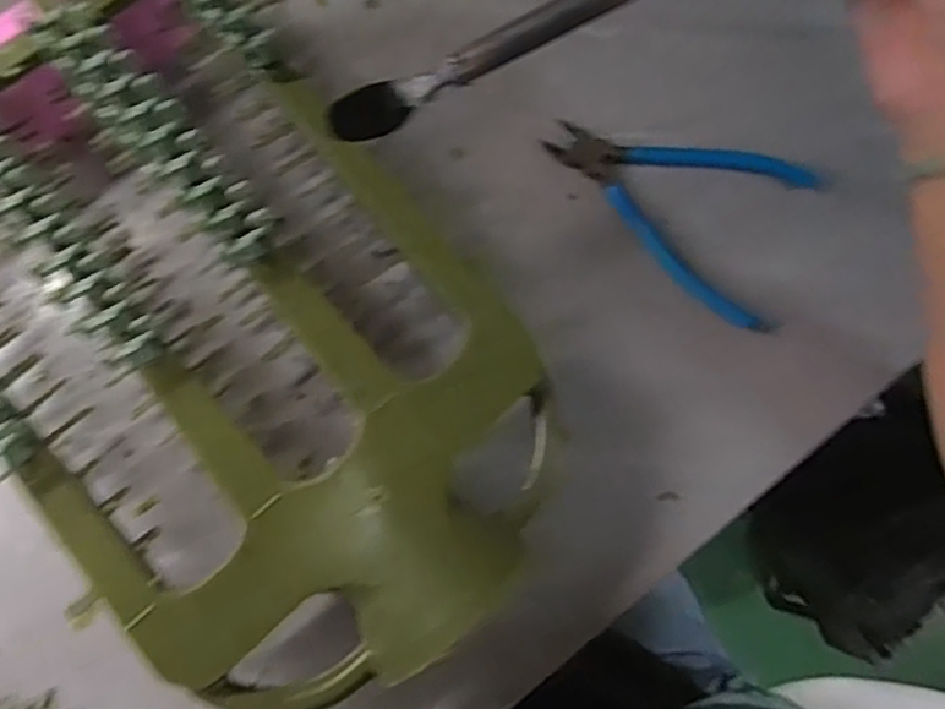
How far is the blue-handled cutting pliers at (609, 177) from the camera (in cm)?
42.6
